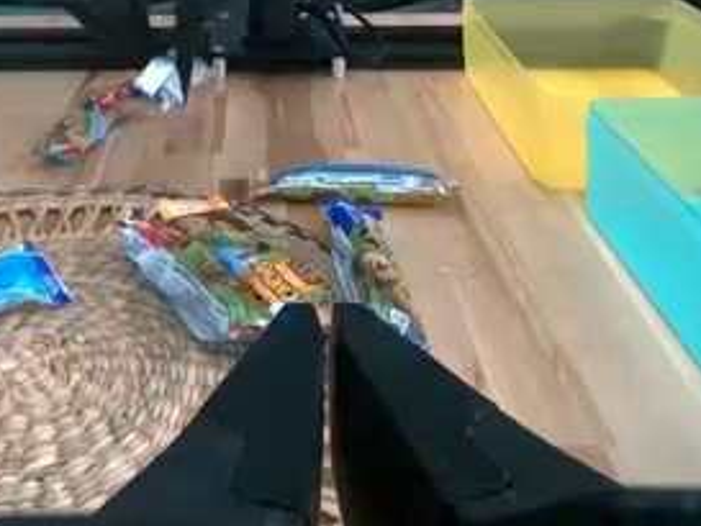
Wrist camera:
Need to know if point (422, 55) is further from the camera than point (661, 396). Yes or no? yes
Compared with point (532, 216), is point (663, 65) closer to the camera? Yes or no? no
I'd like to know which is nearer the camera: point (437, 93) or point (476, 229). point (476, 229)
What's the straight distance from point (663, 65) over to point (532, 216)? A rough figure will do. 30 centimetres
how far between point (422, 55) and point (371, 193)
A rough figure will do. 29 centimetres
What's the distance to point (371, 193) from the camera position? A rough figure will do. 52 centimetres
